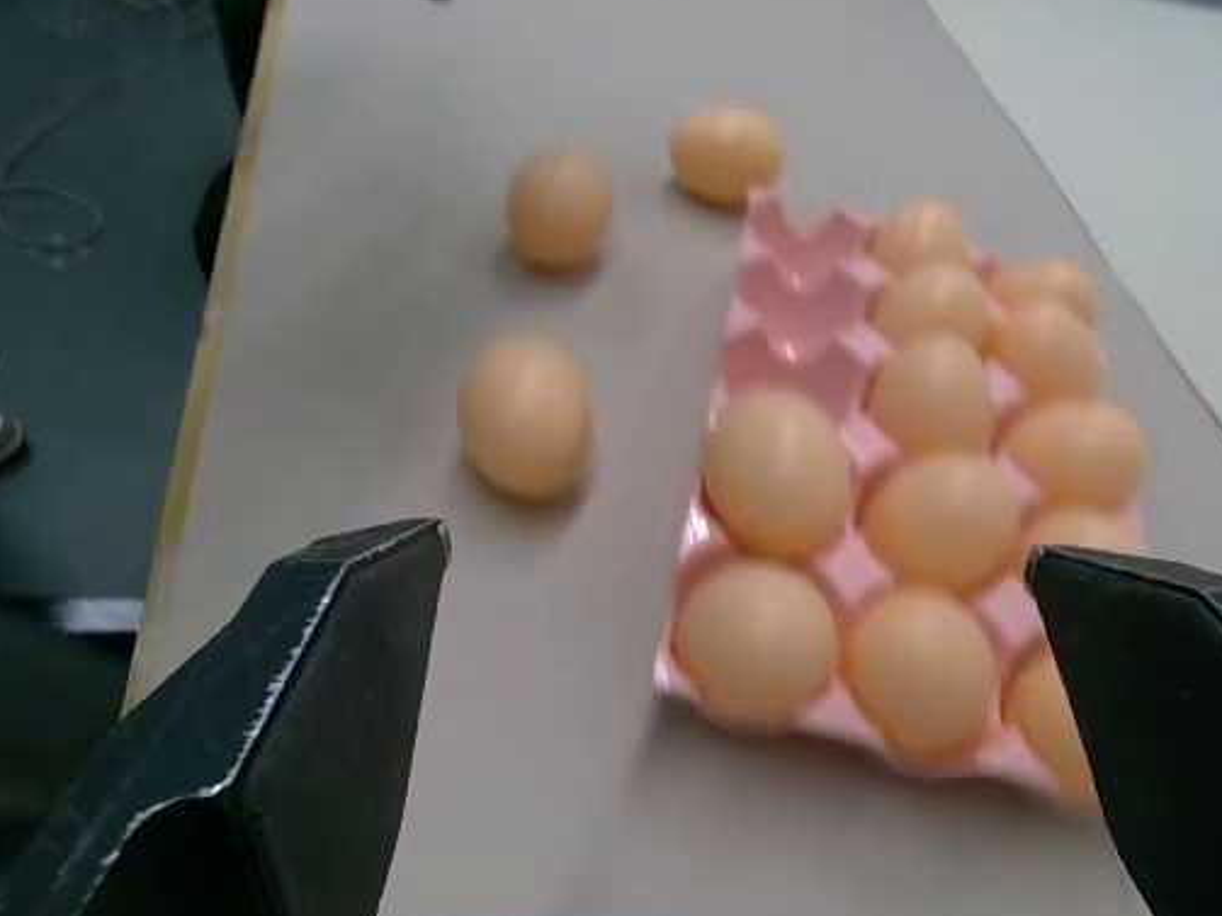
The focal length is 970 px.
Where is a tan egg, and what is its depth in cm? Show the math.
Location: (751, 628)
Edge pixels: (699, 580), (809, 701)
Apparent size = √((809 − 699)² + (701 − 580)²) = 164 px
Actual size ≈ 4.0 cm
Depth = focal length × actual size / apparent size = 970 × 4.0 / 164 = 23.7 cm
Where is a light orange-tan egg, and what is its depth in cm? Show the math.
Location: (778, 462)
Edge pixels: (703, 473), (851, 473)
Apparent size = 851 − 703 = 148 px
Actual size ≈ 4.0 cm
Depth = focal length × actual size / apparent size = 970 × 4.0 / 148 = 26.2 cm
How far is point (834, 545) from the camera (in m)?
0.260
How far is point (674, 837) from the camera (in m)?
0.232
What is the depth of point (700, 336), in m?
0.358
